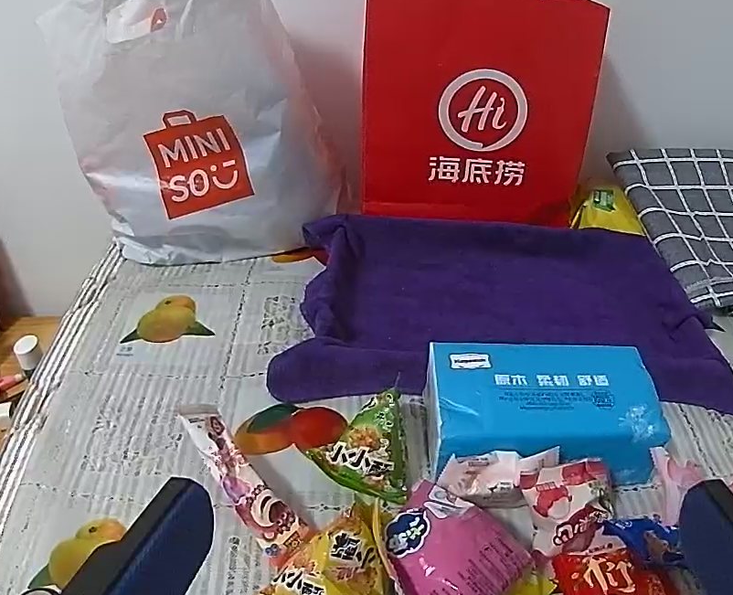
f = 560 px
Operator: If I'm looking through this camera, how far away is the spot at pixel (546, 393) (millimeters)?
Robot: 337 millimeters.
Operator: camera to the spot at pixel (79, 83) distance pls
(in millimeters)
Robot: 438 millimeters.
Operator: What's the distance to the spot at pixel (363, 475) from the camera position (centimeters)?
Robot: 33.2 centimeters.
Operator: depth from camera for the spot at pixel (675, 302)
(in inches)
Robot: 18.3 inches.
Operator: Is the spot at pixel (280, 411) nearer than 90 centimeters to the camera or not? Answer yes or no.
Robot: Yes.
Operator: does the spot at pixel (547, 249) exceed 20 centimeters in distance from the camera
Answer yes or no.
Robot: Yes.
